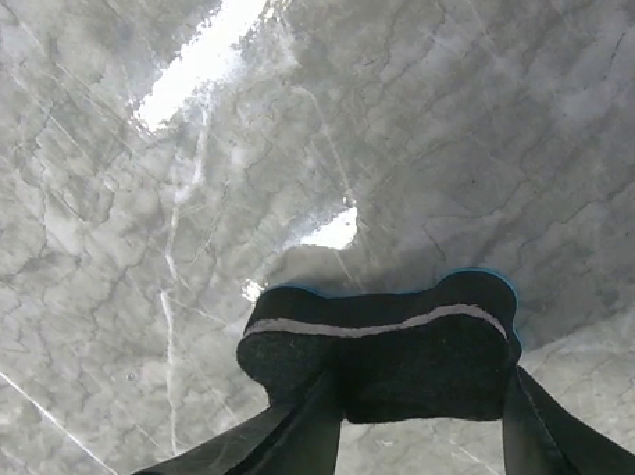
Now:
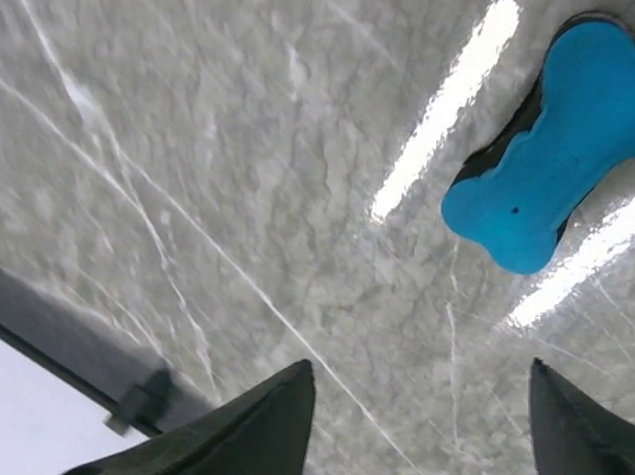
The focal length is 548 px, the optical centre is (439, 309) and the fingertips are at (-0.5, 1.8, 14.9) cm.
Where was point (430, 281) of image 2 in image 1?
[135, 259]
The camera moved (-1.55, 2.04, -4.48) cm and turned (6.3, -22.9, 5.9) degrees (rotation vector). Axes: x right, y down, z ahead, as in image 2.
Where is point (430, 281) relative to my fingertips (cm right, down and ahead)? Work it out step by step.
Match in image 1: (135, 259)
Lens distortion: small
With the camera's turn undone = (135, 259) rotated by (-6.3, 22.9, -5.9) degrees = (380, 340)
Disparity in y = 340 - 281 = 59 px
Pixels from centre = 340 - 309 = 31 px
Depth = (focal length * move down - pixels from centre * move ahead) / disparity = (548 * 2.04 - 31 * (-4.48)) / 59 = (1117.92 - (-138.88)) / 59 = 1256.8 / 59 = 21.3 cm
Right of the camera = (x - centre x) * depth / focal length = (430 - 439) * 21.3 / 548 = -0.3 cm
Down from the camera = (y - centre y) * depth / focal length = (281 - 309) * 21.3 / 548 = -1.1 cm
Offset = (right, down, depth) - fingertips = (-0.3, -1.1, 21.3) - (-0.5, 1.8, 14.9) = (0.2, -2.9, 6.4) cm
Between the fingers? no
